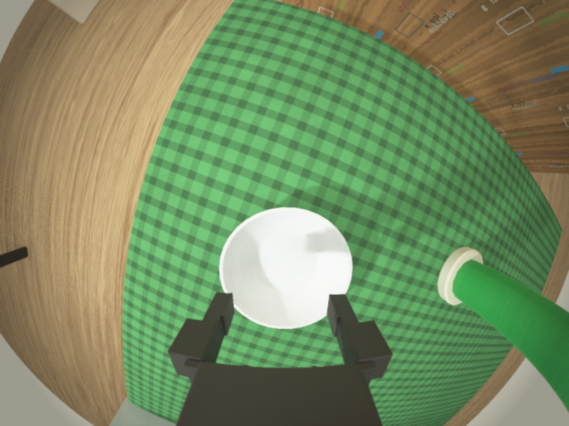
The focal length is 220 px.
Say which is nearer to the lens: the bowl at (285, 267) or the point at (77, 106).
the bowl at (285, 267)

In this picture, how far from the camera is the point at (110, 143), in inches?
about 34.7 inches

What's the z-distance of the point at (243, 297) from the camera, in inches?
about 9.0 inches

